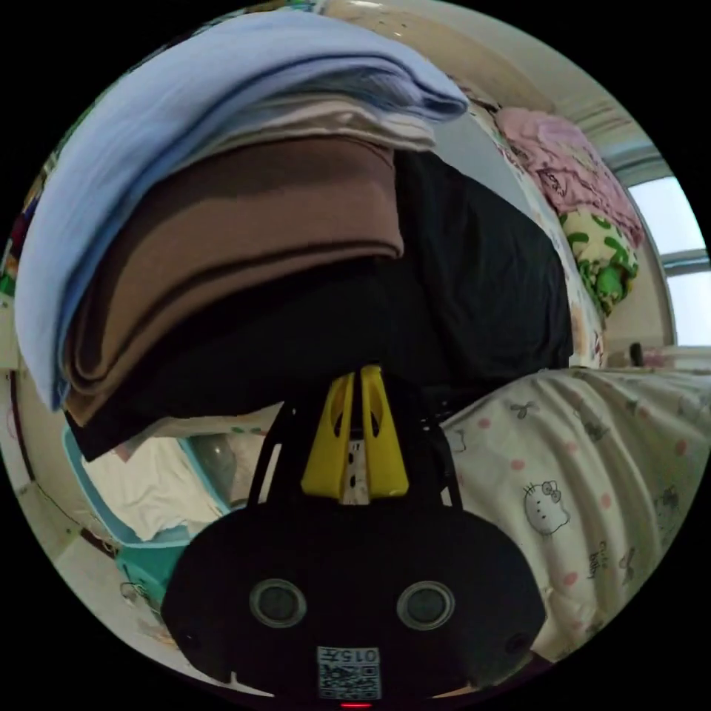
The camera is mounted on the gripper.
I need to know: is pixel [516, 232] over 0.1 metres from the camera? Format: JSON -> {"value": true}
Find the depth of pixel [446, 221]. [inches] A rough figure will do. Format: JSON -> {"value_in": 11}
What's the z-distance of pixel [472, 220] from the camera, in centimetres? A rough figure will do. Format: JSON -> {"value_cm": 30}
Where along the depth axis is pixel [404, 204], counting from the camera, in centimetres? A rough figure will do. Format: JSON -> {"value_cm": 26}
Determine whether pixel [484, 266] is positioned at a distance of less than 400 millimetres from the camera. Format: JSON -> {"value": true}
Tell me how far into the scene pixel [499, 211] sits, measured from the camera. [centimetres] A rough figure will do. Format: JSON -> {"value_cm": 35}
